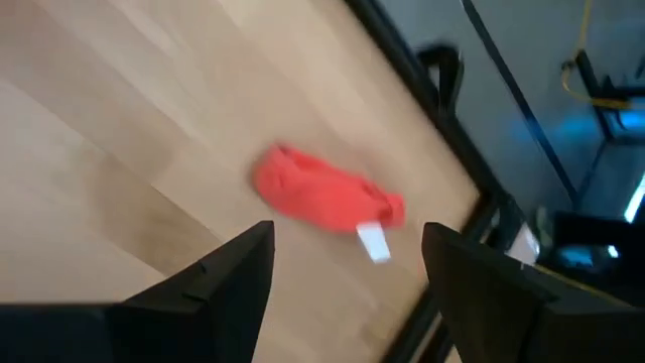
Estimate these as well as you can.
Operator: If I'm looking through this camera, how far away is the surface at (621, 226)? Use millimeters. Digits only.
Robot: 1866
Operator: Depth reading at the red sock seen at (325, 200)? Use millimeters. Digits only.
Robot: 295
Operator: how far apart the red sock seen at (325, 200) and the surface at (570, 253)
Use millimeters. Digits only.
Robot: 2377
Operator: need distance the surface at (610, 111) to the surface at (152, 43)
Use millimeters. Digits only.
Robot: 3174
